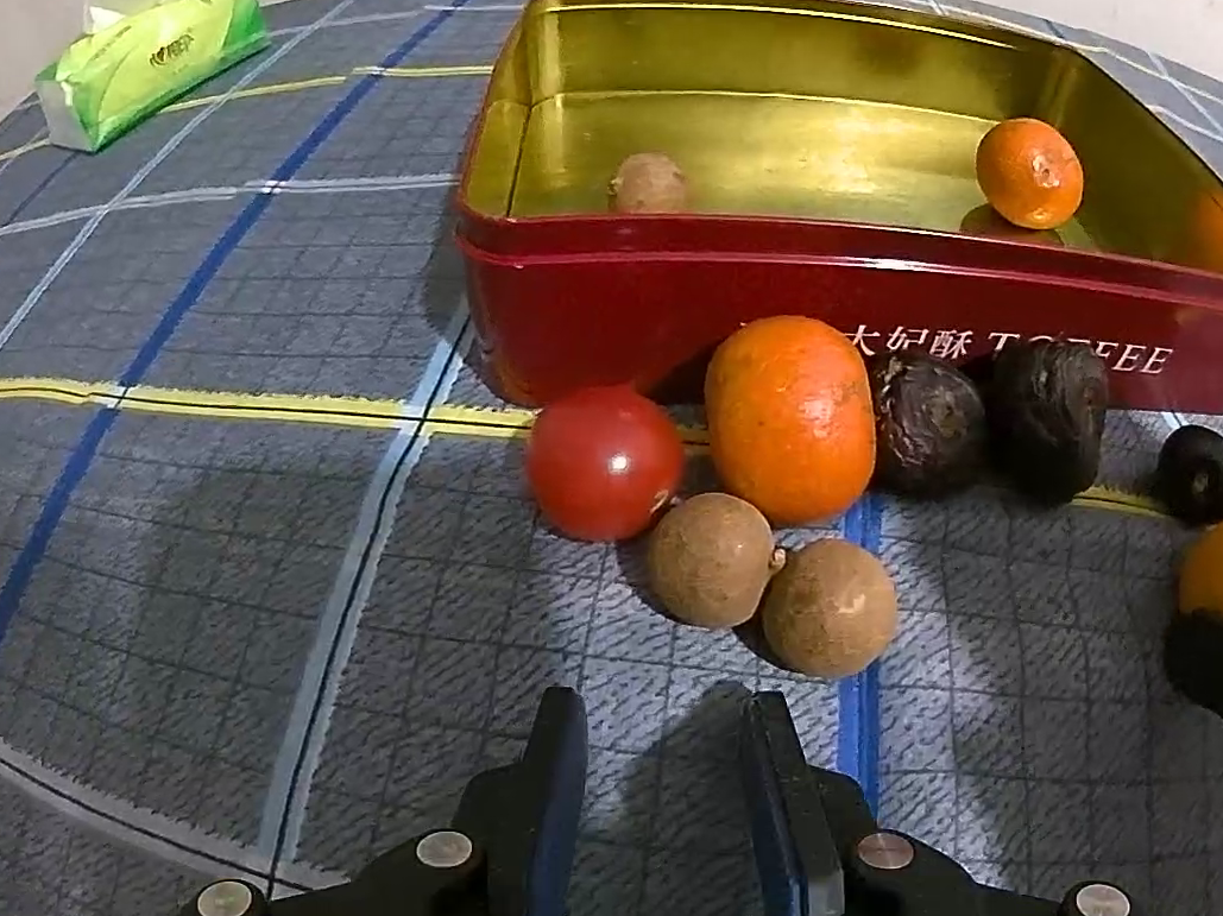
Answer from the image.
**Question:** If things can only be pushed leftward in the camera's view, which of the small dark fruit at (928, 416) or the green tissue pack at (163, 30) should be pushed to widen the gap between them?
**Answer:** The green tissue pack.

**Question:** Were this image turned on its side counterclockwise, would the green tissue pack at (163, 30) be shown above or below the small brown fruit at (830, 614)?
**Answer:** Below.

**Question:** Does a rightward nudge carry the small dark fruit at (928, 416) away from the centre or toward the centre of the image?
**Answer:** Away from the centre.

